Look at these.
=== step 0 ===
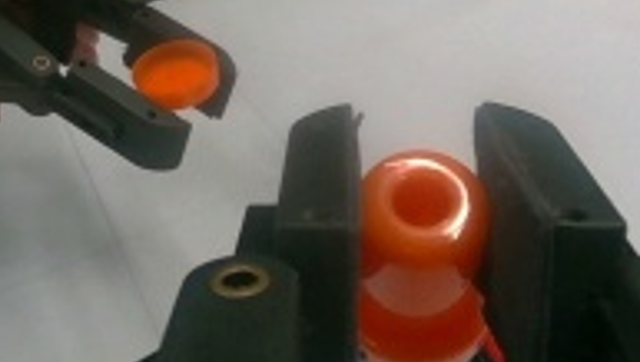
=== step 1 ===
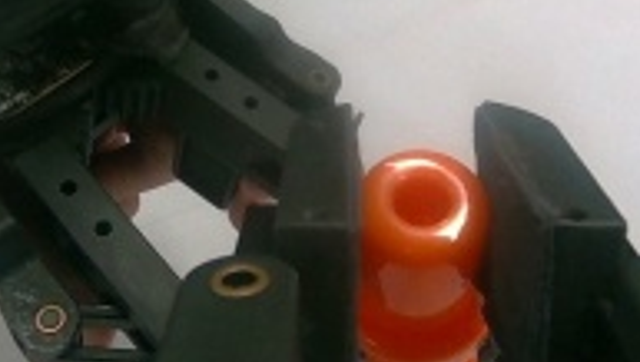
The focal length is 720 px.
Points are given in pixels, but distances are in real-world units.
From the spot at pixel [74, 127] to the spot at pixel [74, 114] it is 0.3 centimetres.
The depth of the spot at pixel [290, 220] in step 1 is 6.9 centimetres.
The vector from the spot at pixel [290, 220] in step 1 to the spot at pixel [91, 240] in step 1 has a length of 7.1 centimetres.
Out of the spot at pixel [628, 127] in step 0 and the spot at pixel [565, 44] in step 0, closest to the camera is the spot at pixel [628, 127] in step 0.
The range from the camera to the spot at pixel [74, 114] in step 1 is 14.2 centimetres.
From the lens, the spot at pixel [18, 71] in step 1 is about 13.3 centimetres away.
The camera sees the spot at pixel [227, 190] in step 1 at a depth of 17.6 centimetres.
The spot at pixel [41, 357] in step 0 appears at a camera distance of 27.6 centimetres.
